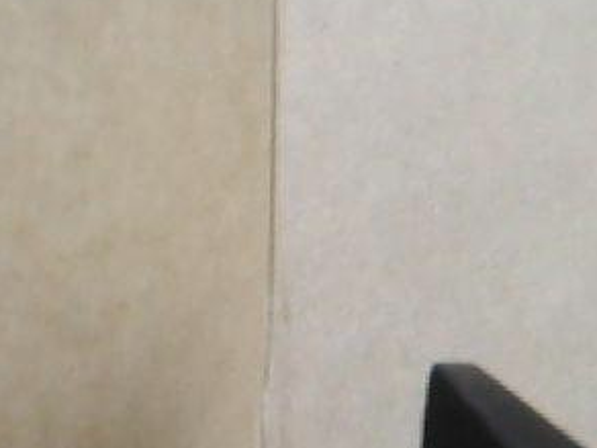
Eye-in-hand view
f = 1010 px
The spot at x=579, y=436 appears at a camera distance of 23.9 cm.
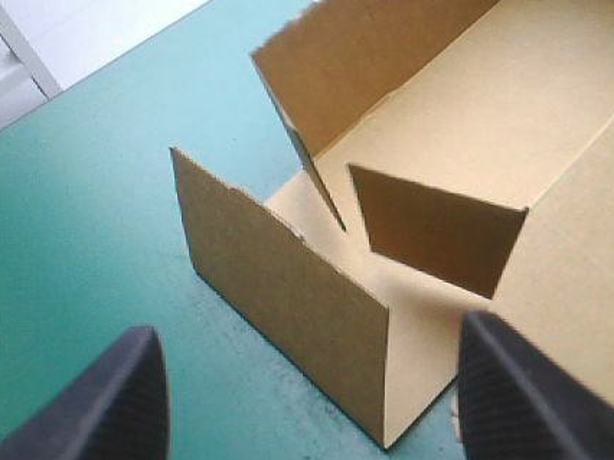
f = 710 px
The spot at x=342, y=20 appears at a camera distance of 45.9 cm.
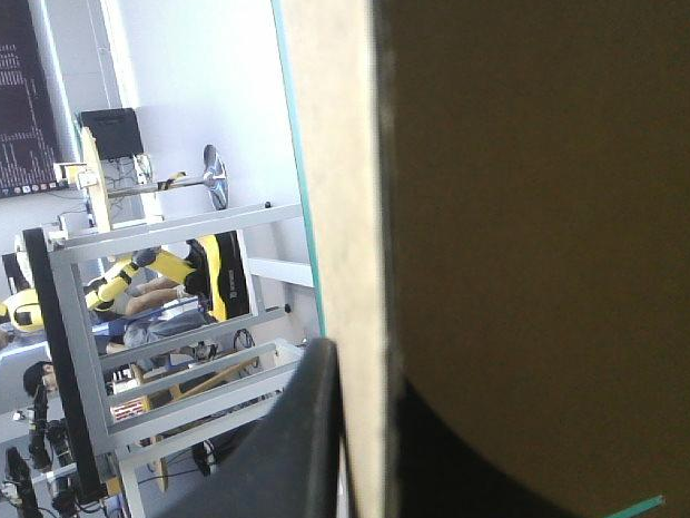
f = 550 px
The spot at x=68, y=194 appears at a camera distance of 487.2 cm.
